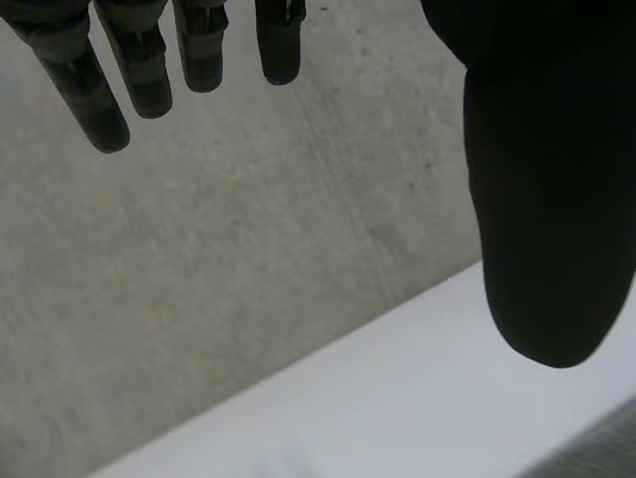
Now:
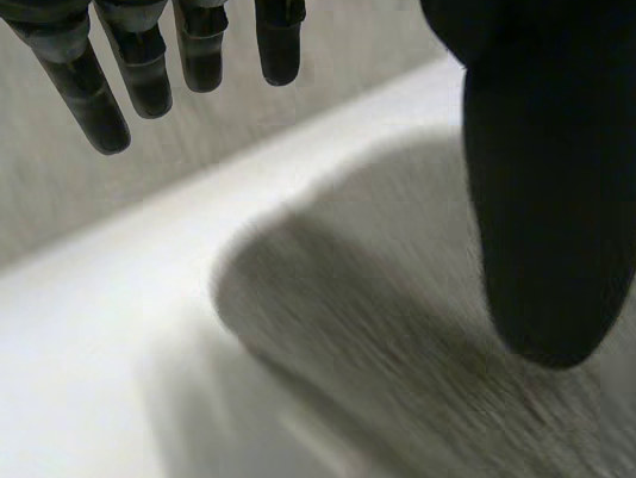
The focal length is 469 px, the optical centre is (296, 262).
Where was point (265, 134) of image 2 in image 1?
[453, 266]
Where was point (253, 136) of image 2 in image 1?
[442, 269]
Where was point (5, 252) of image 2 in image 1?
[220, 386]
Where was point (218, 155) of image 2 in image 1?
[410, 289]
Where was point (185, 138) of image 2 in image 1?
[380, 275]
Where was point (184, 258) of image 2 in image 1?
[416, 403]
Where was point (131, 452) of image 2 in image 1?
out of view
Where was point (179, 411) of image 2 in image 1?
out of view
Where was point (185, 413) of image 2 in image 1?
out of view
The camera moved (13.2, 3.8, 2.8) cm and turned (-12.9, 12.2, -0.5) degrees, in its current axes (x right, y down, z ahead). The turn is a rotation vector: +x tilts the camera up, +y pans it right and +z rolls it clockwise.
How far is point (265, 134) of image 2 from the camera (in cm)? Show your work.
Same point in image 1: (453, 266)
Lens distortion: small
Corrected for the turn = (453, 266) rotated by (12.9, -12.2, 0.5) degrees = (350, 162)
Shift in x = 350 - 265 = 85 px
Pixels from centre = 350 - 296 = 54 px
Depth = (focal length × move right - pixels from centre × move ahead) / shift = (469 × 13.2 - 54 × 2.8) / 85 = (6190.8 - 151.2) / 85 = 6039.6 / 85 = 71.1 cm
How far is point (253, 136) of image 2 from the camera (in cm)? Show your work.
Same point in image 1: (442, 269)
Lens distortion: small
Corrected for the turn = (442, 269) rotated by (12.9, -12.2, 0.5) degrees = (340, 164)
Shift in x = 340 - 253 = 87 px
Pixels from centre = 340 - 296 = 44 px
Depth = (focal length × move right - pixels from centre × move ahead) / shift = (469 × 13.2 - 44 × 2.8) / 87 = (6190.8 - 123.2) / 87 = 6067.6 / 87 = 69.7 cm
